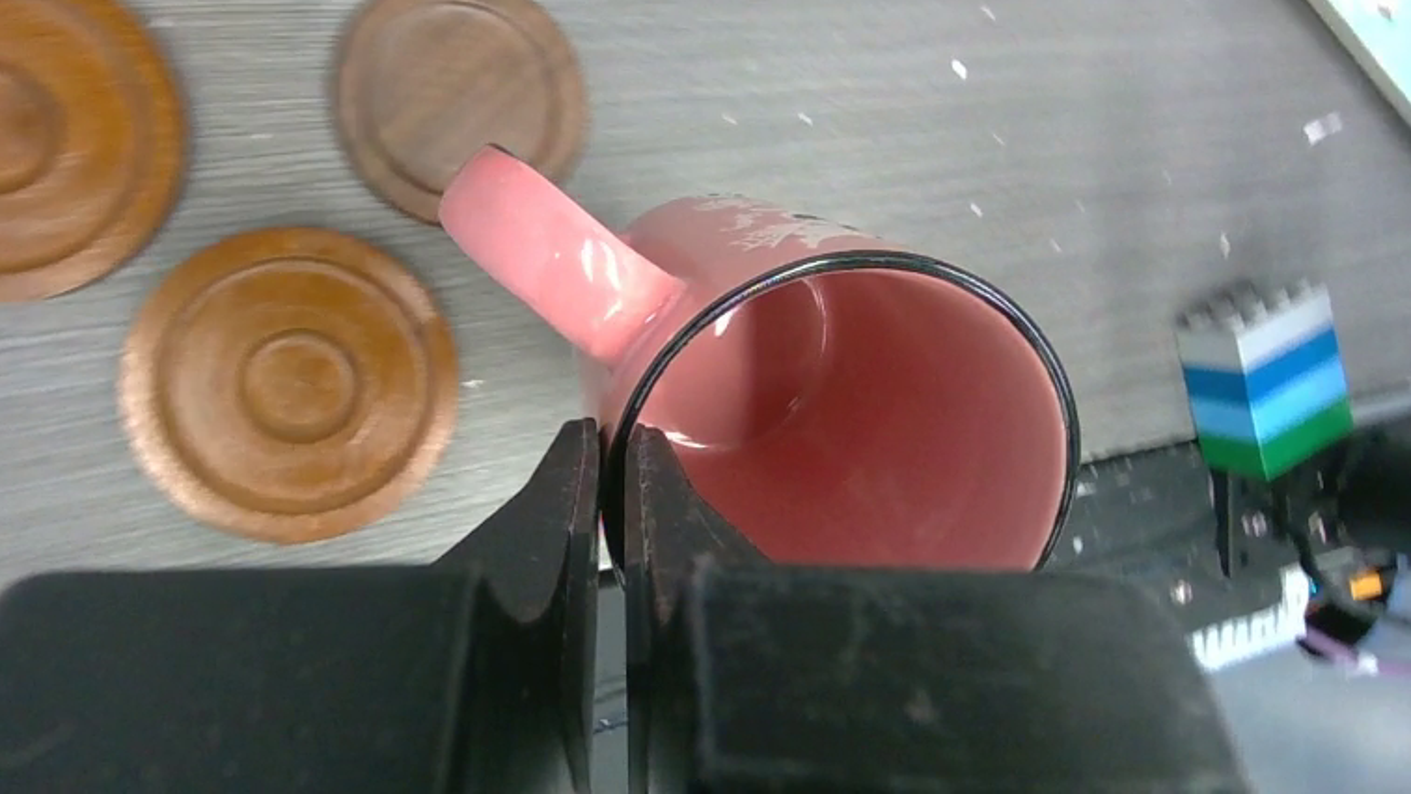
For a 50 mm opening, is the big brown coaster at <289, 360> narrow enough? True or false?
False
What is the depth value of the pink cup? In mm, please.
191 mm
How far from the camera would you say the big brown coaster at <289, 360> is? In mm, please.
276 mm
